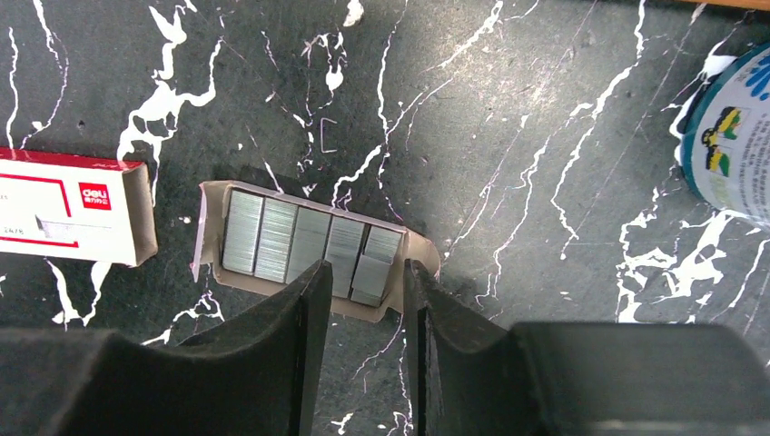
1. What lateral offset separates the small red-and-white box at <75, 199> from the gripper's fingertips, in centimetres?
My estimate is 10.1 cm to the left.
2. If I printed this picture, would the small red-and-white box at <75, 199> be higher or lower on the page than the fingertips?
In the picture, the small red-and-white box at <75, 199> appears higher than the fingertips.
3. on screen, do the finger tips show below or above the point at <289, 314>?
The finger tips appear above the point at <289, 314> in the photo.
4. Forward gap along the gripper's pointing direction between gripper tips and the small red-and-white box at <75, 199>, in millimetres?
13 mm forward.
